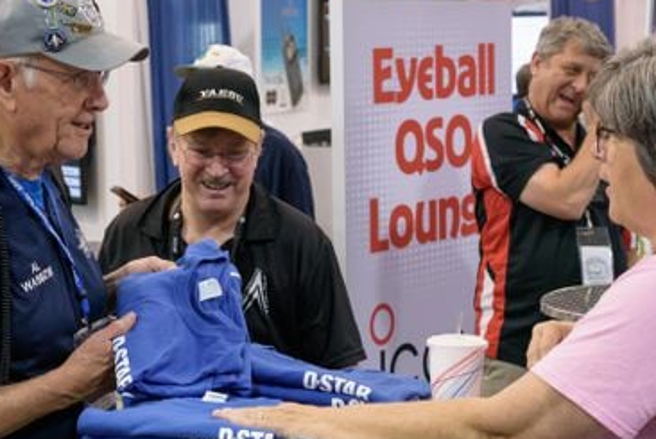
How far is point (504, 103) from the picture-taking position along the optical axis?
152 inches

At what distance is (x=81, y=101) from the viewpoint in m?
1.84

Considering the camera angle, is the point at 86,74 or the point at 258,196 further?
the point at 258,196

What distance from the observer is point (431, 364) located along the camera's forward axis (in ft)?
6.54

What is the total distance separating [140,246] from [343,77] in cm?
93

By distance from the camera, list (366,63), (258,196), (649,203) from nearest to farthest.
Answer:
1. (649,203)
2. (258,196)
3. (366,63)

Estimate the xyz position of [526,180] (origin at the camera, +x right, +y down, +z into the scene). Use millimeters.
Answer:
(464, -91, 3318)

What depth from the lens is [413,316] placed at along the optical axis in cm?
364

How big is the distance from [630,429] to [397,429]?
26 centimetres

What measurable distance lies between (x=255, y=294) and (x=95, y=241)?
3671mm

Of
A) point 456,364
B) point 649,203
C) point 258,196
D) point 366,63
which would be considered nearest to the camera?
point 649,203

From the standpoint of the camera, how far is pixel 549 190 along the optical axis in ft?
10.8

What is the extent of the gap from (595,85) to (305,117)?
5.35 meters

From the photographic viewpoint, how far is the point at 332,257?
8.27ft

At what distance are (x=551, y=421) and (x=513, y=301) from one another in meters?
1.89

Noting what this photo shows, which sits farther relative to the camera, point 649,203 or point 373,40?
point 373,40

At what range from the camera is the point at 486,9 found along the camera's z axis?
3.77 metres

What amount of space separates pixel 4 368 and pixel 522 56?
10.4m

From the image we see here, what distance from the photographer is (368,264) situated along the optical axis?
3498mm

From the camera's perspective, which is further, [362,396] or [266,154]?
[266,154]

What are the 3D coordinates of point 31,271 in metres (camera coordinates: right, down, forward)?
(-0.39, 0.07, 1.78)

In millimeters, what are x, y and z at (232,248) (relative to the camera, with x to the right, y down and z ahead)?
(-173, 51, 2495)

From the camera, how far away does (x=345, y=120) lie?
3.37 metres
